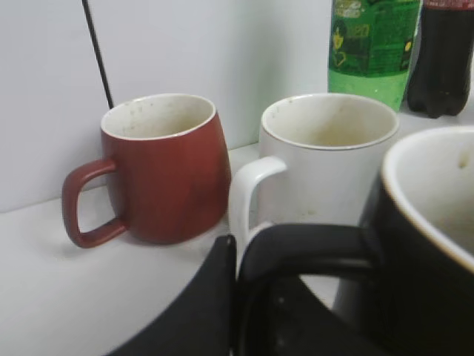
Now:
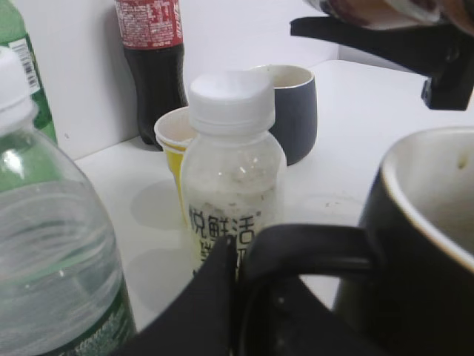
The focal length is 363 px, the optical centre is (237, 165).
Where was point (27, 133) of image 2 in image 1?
out of view
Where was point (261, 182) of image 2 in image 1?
out of view
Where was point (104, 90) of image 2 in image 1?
hidden
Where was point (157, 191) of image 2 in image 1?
hidden
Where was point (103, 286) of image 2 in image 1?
out of view
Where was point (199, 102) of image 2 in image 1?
out of view
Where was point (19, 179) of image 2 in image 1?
out of view
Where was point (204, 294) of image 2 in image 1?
on the gripper
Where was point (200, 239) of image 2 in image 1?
out of view
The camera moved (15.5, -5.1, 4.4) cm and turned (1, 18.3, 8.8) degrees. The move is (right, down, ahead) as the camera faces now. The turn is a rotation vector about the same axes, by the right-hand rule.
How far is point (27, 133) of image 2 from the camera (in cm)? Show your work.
Same point in image 1: out of view, so can't triangulate
Depth by eye ≈ 11.3 cm
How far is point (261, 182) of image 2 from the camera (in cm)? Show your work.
Same point in image 1: out of view, so can't triangulate
Depth by eye ≈ 16.8 cm
